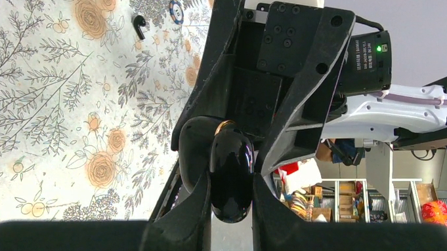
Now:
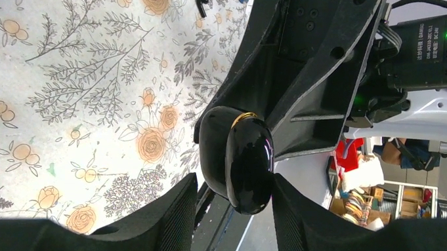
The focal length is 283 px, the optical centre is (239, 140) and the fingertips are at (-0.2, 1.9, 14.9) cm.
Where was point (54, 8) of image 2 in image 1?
out of view
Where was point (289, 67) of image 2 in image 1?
[244, 75]
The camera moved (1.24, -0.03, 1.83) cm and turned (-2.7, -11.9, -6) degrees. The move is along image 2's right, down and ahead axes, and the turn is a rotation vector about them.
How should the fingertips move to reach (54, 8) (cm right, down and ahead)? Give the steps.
Same point in image 1: out of view, so can't triangulate
Depth by eye ≈ 23.2 cm
Right of the camera ≈ -15.4 cm
Down from the camera ≈ -11.0 cm
Offset = (right, down, depth) - fingertips = (-15.4, -11.0, 23.2) - (-0.2, 1.9, 14.9) = (-15.2, -12.9, 8.3) cm
Between the fingers? no
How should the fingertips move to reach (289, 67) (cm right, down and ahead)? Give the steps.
Same point in image 1: (244, 75)
Lens distortion: too large to triangulate
Depth by eye ≈ 20.3 cm
Right of the camera = (x - centre x) · depth / focal length = (289 - 239) · 20.3 / 283 = 3.6 cm
Down from the camera = (y - centre y) · depth / focal length = (67 - 140) · 20.3 / 283 = -5.2 cm
Offset = (right, down, depth) - fingertips = (3.6, -5.2, 20.3) - (-0.2, 1.9, 14.9) = (3.8, -7.1, 5.4) cm
Between the fingers? no
